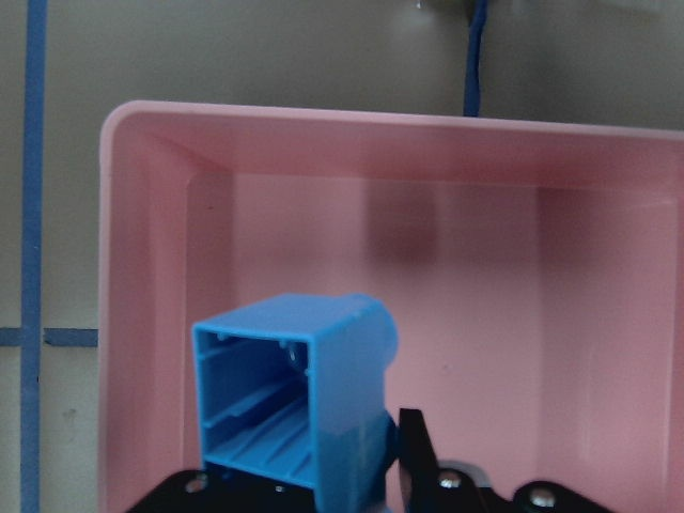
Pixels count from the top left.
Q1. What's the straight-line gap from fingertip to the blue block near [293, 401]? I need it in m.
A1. 0.04

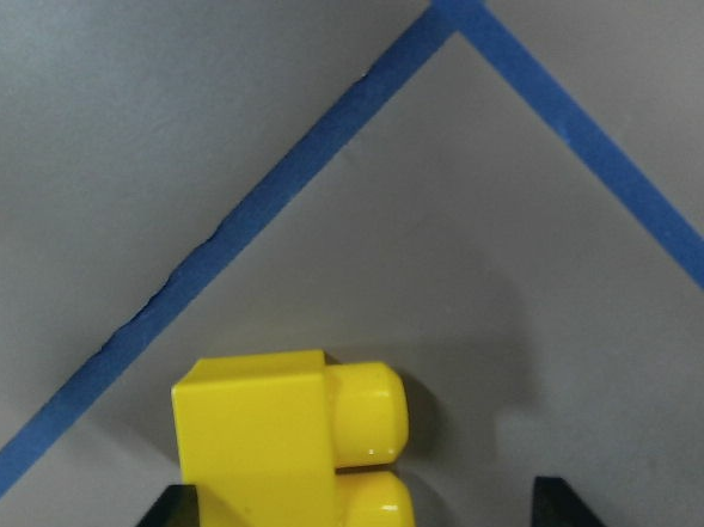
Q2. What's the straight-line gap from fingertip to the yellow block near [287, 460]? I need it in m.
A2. 0.04

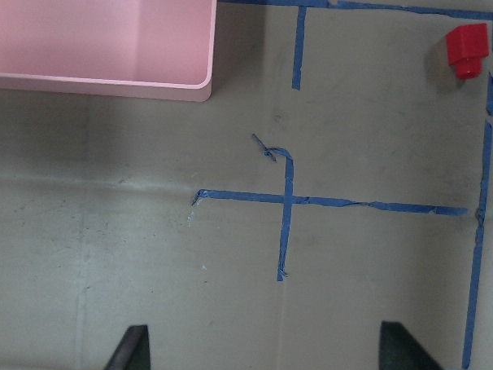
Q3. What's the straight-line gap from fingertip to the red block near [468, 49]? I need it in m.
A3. 0.43

